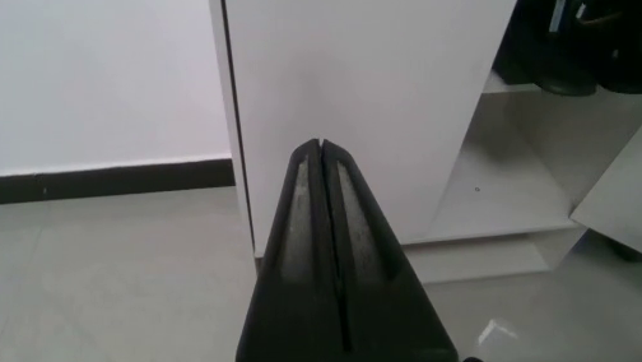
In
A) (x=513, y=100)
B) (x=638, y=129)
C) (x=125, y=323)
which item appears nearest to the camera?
(x=638, y=129)

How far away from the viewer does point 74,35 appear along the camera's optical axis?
61.7 centimetres

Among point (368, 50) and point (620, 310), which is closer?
point (368, 50)

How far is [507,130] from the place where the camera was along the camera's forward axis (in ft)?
2.689

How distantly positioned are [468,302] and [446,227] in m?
0.178

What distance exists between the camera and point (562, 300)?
0.786m

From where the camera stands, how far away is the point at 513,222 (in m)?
0.702

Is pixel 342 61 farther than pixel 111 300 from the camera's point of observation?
No

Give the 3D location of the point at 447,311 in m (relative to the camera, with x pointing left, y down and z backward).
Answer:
(-0.219, 0.228, -0.750)

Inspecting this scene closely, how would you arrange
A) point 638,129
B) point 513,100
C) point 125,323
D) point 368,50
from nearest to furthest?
point 368,50 → point 638,129 → point 125,323 → point 513,100

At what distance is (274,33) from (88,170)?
59.8cm

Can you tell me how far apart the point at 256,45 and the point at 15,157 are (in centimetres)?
65.2

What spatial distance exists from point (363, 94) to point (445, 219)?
335mm

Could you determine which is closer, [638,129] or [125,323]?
[638,129]

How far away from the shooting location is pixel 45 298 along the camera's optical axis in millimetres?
699

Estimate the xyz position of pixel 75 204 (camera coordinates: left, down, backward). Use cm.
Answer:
(51.0, 4.9, -81.8)

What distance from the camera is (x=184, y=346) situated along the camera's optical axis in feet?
2.205

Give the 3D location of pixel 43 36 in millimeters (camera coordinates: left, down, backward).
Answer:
(437, -228, -610)

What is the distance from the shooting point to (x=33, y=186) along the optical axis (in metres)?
0.783

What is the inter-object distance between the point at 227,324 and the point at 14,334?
361 mm

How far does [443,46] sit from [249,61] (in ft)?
0.624

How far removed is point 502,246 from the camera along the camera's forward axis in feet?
2.699

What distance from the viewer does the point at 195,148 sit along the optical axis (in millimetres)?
804
